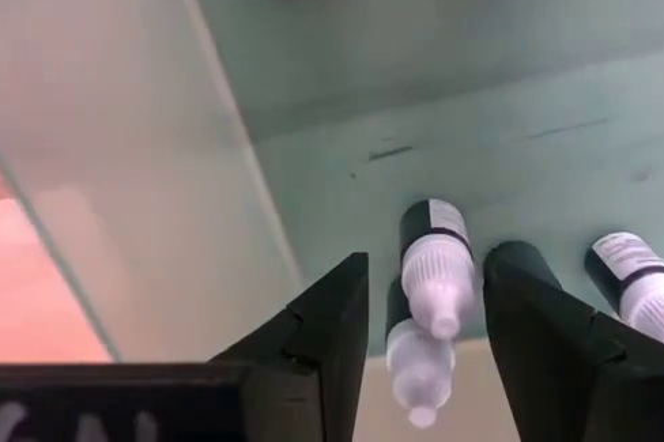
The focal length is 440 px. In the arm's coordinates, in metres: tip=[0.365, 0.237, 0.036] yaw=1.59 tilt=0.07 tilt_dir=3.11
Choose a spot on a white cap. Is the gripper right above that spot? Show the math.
White cap: at (419, 354)
Spot straight below the gripper: (434, 277)
Error right in the picture ≈ -0.004 m
Error up in the picture ≈ -0.012 m
Picture right, in the arm's axes = (cos(yaw), sin(yaw)) = (cos(1.59), sin(1.59)) = (-0.019, 1.000)
Picture up, in the arm's axes = (-sin(yaw), cos(yaw)) = (-1.000, -0.019)
Move = error right × picture right + error up × picture up = -0.004 × (-0.019, 1.000) + (-0.012) × (-1.000, -0.019) = (0.012, -0.004) m
New position = tip + move = (0.365, 0.237) + (0.012, -0.004) = (0.377, 0.233) m
Length of the move = √(0.012² + (-0.004)²) = 0.013 m
Lined up (within 0.02 m)? 0.013 < 0.02, so yes
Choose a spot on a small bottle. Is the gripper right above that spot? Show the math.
Small bottle: at (655, 301)
Spot straight below the gripper: (434, 277)
Error right in the picture ≈ 0.051 m
Error up in the picture ≈ -0.003 m
Picture right, in the arm's axes = (cos(yaw), sin(yaw)) = (cos(1.59), sin(1.59)) = (-0.019, 1.000)
Picture up, in the arm's axes = (-sin(yaw), cos(yaw)) = (-1.000, -0.019)
Move = error right × picture right + error up × picture up = 0.051 × (-0.019, 1.000) + (-0.003) × (-1.000, -0.019) = (0.002, 0.051) m
New position = tip + move = (0.365, 0.237) + (0.002, 0.051) = (0.367, 0.288) m
Length of the move = √(0.002² + 0.051²) = 0.051 m
Lined up (within 0.02 m)? 0.051 ≥ 0.02, so no
